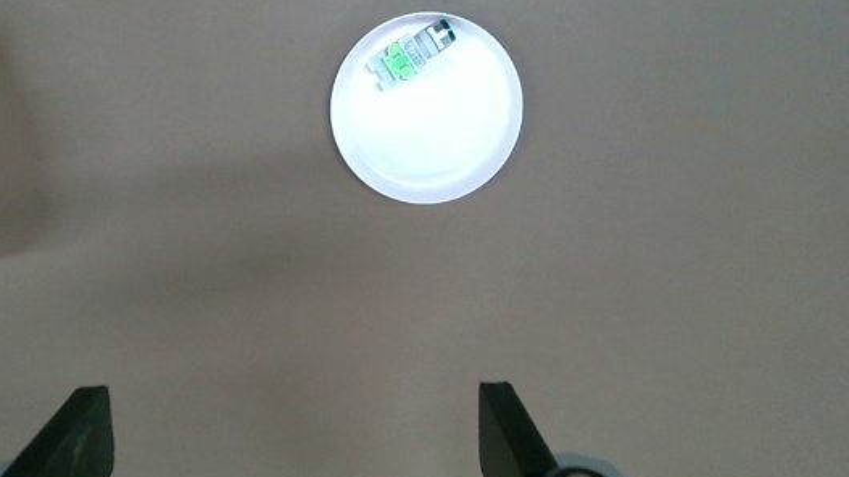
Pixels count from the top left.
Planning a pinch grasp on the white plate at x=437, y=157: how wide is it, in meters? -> 0.185
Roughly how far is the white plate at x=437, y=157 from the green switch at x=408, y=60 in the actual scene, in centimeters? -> 10.3
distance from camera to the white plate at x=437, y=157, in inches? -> 24.3
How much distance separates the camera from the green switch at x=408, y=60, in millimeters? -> 578
